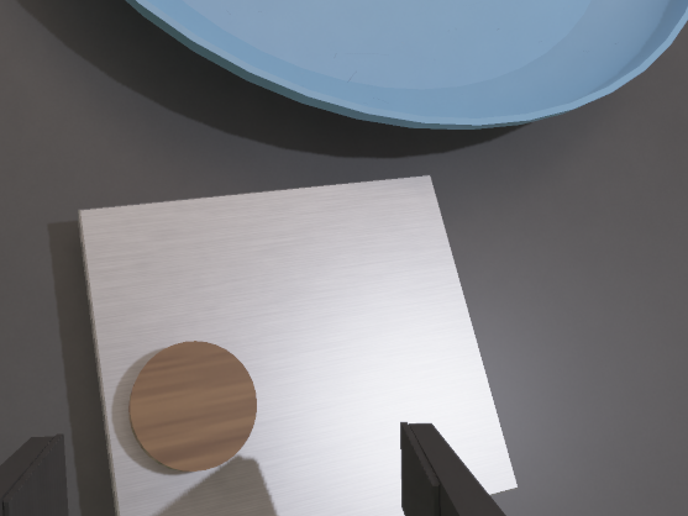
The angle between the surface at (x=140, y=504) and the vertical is 90°.
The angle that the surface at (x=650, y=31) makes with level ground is 55°.
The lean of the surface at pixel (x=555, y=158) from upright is 90°.
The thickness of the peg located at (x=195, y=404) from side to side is 3 cm.
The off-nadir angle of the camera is 26°.
